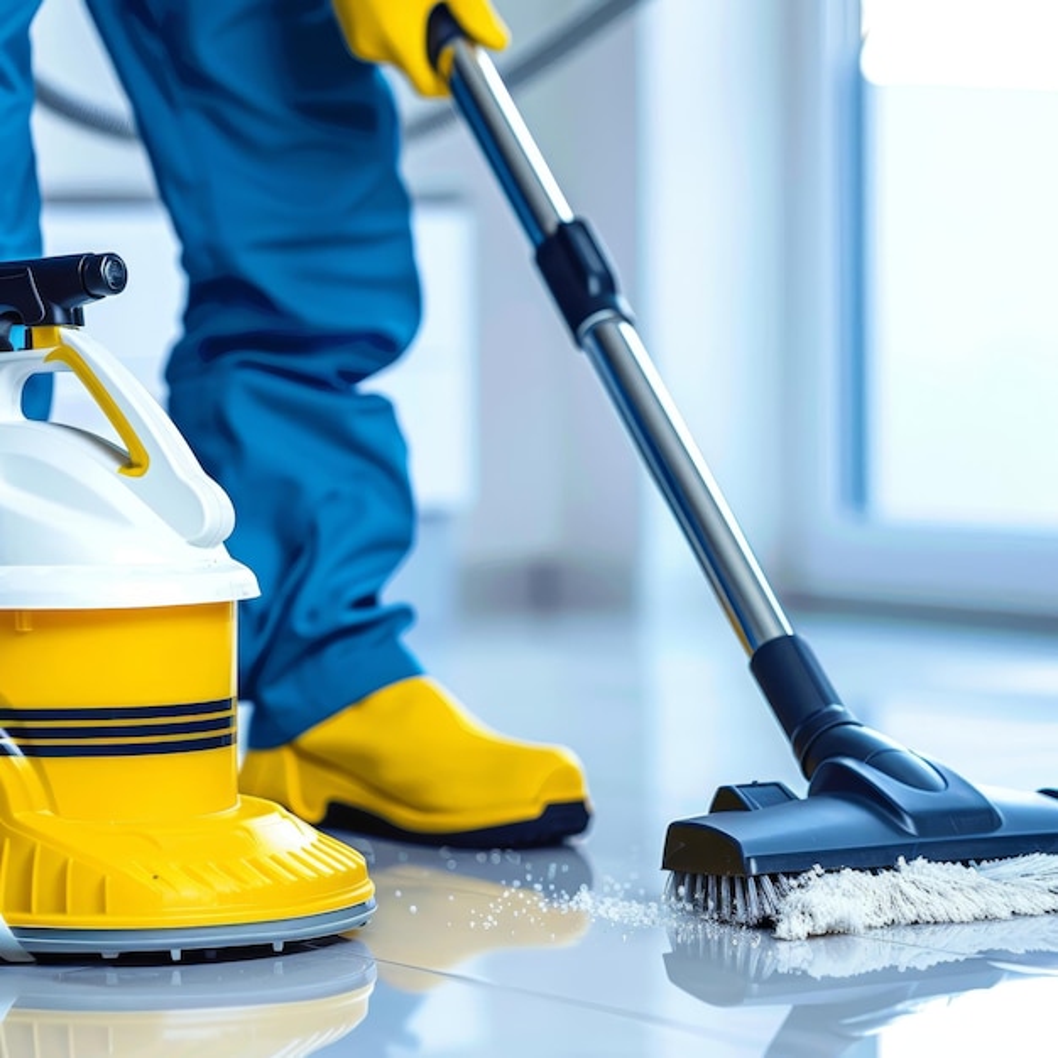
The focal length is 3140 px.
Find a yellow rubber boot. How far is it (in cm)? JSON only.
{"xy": [423, 774], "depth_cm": 265.1}
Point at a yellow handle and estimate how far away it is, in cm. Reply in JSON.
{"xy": [97, 396], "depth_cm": 219.6}
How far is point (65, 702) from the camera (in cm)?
215.3
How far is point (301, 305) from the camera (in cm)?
275.7
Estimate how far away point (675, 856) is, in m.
2.262
